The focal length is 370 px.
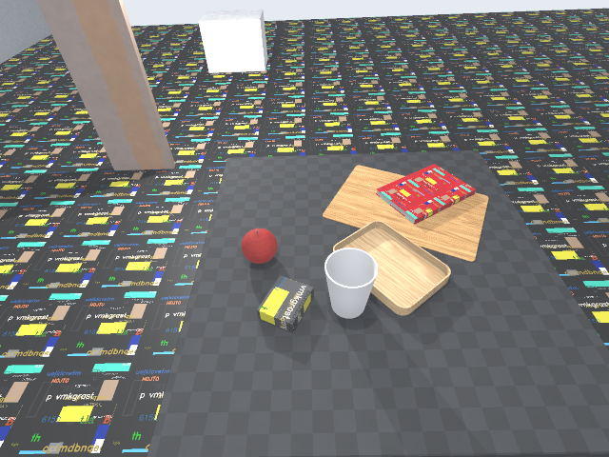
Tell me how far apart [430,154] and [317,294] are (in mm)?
590

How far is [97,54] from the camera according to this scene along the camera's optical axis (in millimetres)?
1806

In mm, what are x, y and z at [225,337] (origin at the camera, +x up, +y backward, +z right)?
(-193, -652, -139)

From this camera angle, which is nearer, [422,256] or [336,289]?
[336,289]

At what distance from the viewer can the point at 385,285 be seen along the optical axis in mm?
719

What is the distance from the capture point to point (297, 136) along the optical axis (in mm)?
2508

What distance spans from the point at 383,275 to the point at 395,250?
7.5cm

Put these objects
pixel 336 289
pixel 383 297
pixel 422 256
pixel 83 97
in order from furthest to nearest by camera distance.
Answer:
pixel 83 97 → pixel 422 256 → pixel 383 297 → pixel 336 289

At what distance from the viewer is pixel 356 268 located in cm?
67.5

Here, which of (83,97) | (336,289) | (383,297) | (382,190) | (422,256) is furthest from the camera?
(83,97)

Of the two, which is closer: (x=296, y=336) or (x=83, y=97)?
(x=296, y=336)

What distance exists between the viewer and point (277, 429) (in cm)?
53.9

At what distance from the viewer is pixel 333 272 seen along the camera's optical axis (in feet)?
2.192

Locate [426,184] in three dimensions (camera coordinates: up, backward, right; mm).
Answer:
(112, -929, 308)

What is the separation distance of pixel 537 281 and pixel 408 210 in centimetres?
29.1

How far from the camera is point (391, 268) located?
2.455ft

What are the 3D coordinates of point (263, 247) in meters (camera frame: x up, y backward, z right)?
(-0.037, -0.731, -0.082)

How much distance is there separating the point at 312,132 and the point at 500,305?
2.045m

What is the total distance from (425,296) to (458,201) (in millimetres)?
324

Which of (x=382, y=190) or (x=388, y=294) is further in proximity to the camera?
(x=382, y=190)

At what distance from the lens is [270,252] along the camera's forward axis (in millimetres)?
742

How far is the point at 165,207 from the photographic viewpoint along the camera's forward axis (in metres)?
2.001

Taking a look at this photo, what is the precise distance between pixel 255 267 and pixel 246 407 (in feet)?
0.925
